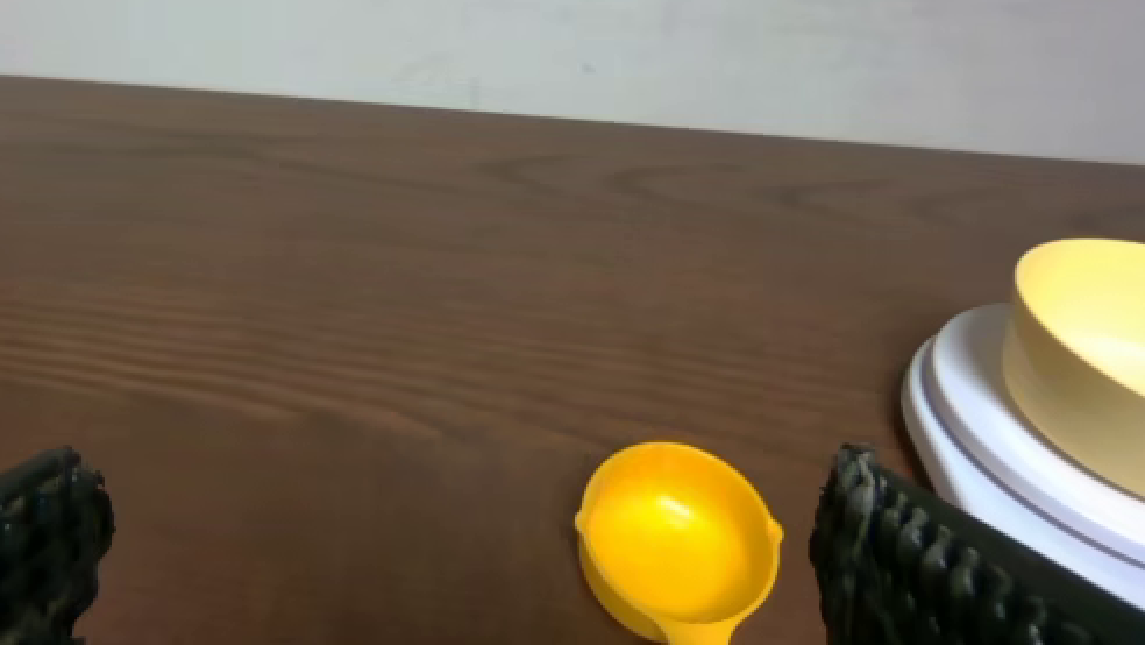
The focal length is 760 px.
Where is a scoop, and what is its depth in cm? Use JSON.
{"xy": [680, 529], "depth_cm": 27.6}
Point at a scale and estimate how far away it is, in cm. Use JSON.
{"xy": [1125, 541], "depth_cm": 25.0}
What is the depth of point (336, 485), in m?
0.29
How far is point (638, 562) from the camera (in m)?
0.27
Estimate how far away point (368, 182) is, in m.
0.50
